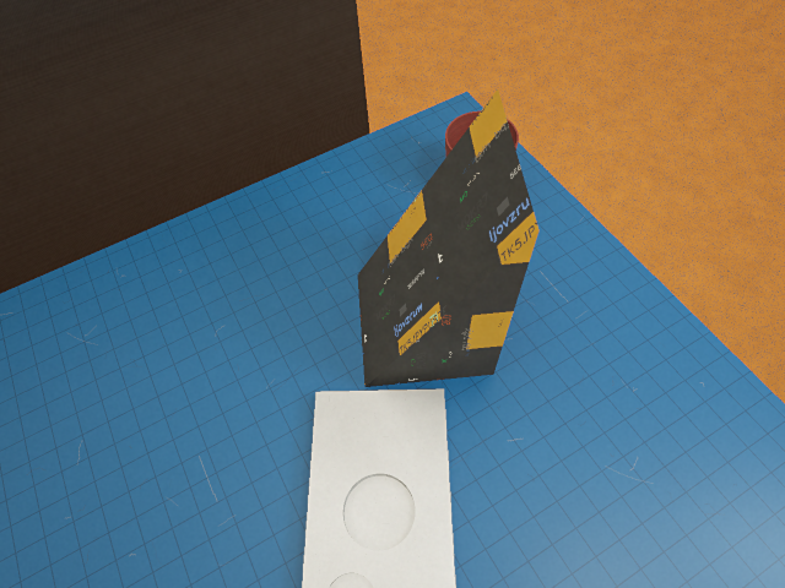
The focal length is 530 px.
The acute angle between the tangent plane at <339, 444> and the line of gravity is 90°.
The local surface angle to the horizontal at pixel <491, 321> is 90°.
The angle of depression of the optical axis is 59°.
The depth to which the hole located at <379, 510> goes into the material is 0.3 inches.
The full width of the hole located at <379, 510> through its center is 1.9 inches.
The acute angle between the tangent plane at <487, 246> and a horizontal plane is 61°.
